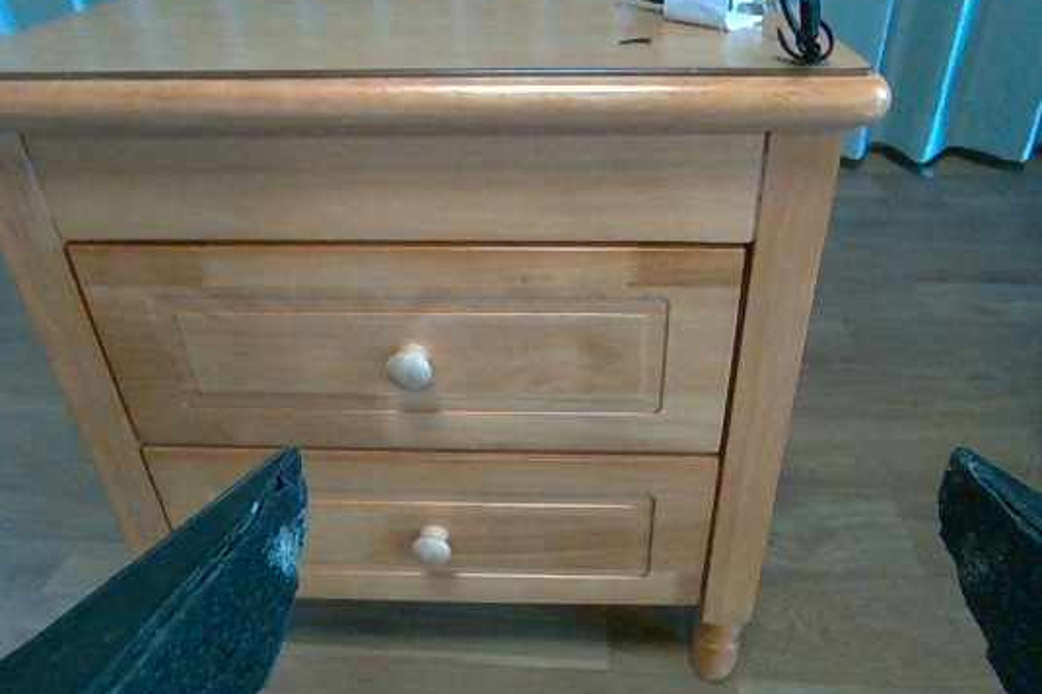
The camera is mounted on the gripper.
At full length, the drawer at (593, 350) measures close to 372 mm.
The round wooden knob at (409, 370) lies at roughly 439 mm from the camera.
